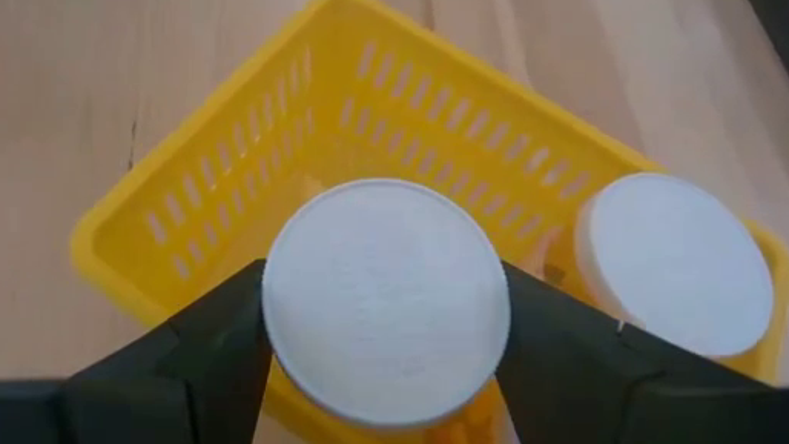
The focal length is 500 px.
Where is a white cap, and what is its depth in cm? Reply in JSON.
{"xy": [386, 311], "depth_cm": 8.4}
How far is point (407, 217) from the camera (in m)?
0.093
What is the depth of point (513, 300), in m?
0.089
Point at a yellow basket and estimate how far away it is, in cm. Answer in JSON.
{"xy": [359, 100], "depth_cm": 17.3}
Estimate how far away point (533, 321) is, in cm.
8.2
